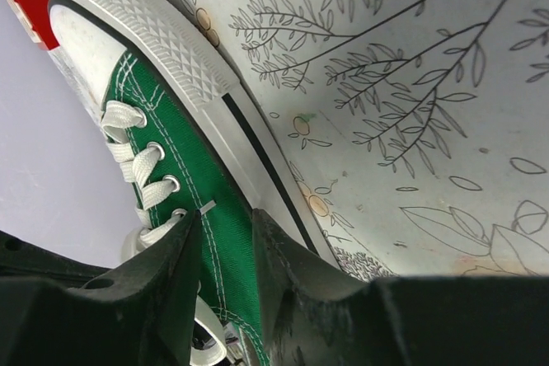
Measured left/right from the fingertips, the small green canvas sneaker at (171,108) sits 23 millimetres to the left.
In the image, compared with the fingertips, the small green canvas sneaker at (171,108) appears higher.
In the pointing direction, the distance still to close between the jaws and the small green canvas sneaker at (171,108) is 30 millimetres.
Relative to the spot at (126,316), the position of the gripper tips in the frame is higher.
